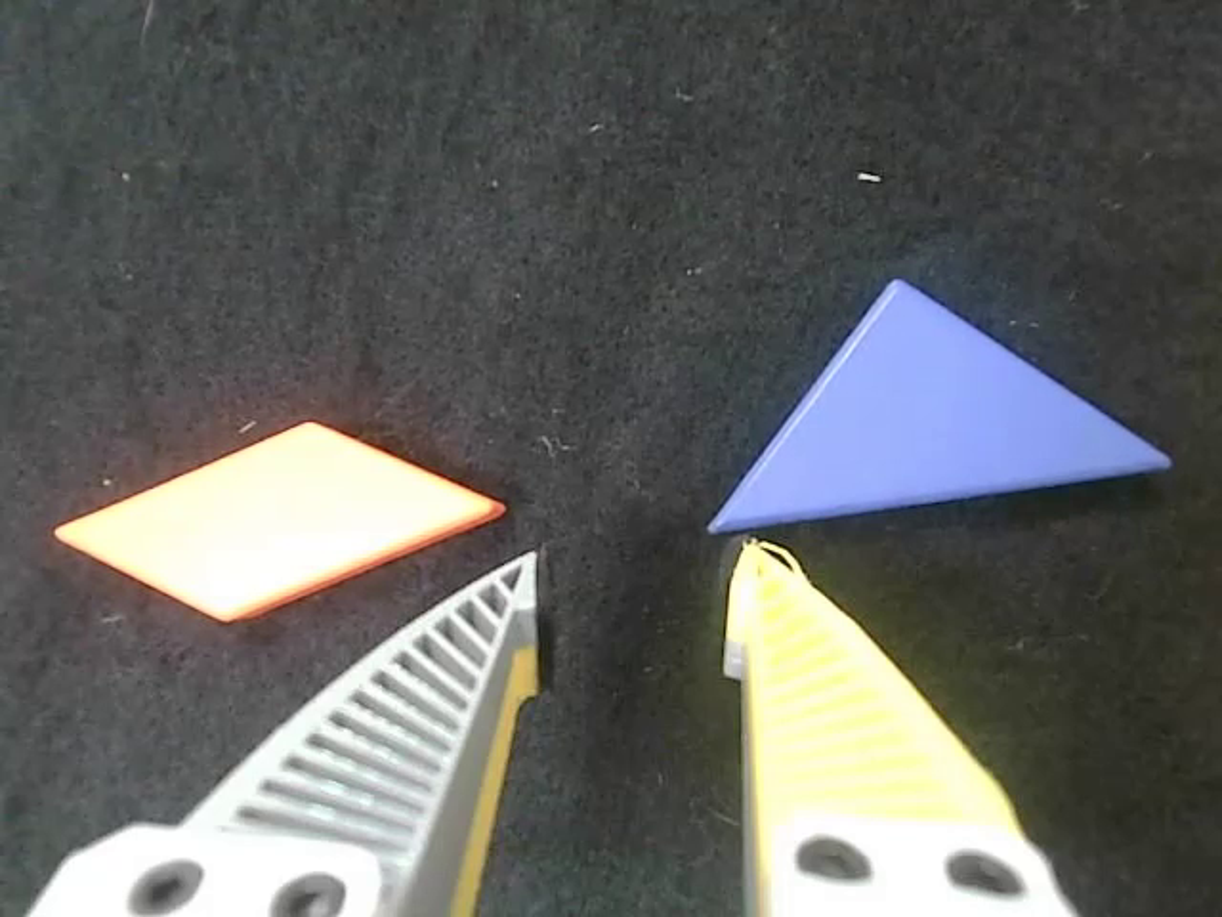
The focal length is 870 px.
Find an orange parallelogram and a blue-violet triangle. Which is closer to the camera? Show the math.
Orange parallelogram: at (277, 518), depth ≈ 15.1 cm
Blue-violet triangle: at (936, 423), depth ≈ 12.9 cm
Depths: 12.9 < 15.1
Answer: blue-violet triangle
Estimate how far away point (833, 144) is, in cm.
14.5
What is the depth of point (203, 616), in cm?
15.9
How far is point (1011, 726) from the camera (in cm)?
13.3
